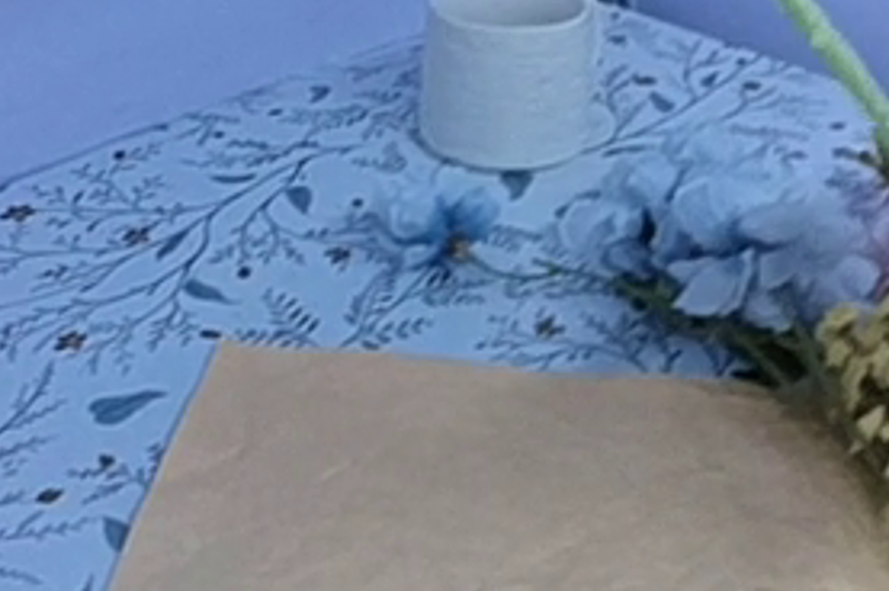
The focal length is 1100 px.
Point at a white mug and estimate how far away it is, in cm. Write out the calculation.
Position in the image: (508, 62)
Edge pixels: (422, 73), (595, 73)
Apparent size = 595 − 422 = 173 px
Physical size ≈ 9.7 cm
Distance from the camera = focal length × physical size / apparent size = 1100 × 9.7 / 173 = 61.7 cm
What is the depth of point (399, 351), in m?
0.47
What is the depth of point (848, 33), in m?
0.80
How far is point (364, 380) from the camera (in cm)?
44.5
